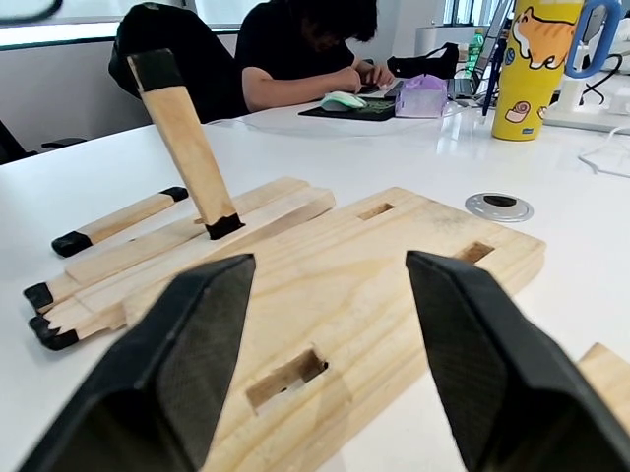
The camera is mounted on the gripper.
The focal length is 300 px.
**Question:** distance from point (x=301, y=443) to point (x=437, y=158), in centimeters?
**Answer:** 41 centimeters

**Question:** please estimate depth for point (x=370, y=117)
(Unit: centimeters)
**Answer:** 67 centimeters

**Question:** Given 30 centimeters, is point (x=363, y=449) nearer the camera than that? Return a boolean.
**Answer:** true

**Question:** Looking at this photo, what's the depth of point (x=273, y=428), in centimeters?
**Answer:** 11 centimeters

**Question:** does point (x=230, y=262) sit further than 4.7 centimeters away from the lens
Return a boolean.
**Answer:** true

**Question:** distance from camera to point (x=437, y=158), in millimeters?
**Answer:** 420 millimeters

